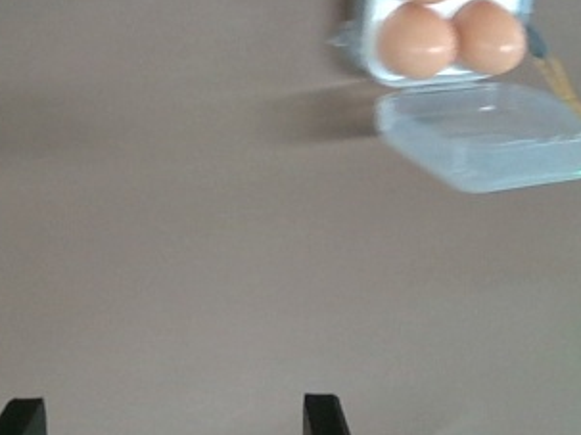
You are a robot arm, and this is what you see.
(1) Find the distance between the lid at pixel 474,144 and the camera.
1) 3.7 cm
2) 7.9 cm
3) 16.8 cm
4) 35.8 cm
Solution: 4
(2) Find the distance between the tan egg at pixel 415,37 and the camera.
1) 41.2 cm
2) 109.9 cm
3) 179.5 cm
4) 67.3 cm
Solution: 1
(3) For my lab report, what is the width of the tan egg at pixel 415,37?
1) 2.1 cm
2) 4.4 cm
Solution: 2
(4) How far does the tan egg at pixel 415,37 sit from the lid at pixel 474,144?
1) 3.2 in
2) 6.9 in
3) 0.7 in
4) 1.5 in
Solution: 1
